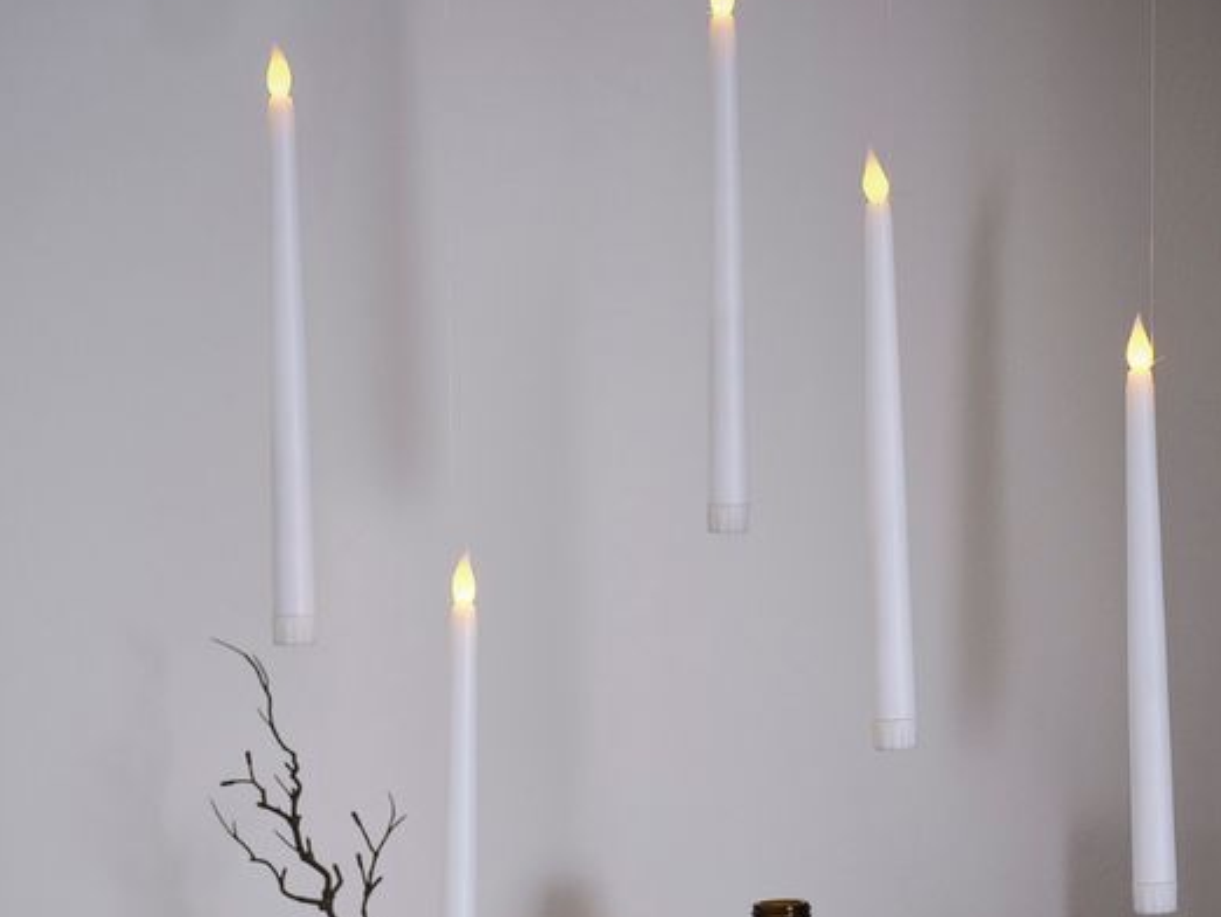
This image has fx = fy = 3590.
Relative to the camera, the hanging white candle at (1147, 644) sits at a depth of 1.74 meters.
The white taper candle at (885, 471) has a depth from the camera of 1.75 meters.
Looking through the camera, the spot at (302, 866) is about 1.95 meters away.
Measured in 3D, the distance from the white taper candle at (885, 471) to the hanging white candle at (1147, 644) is 0.15 meters.
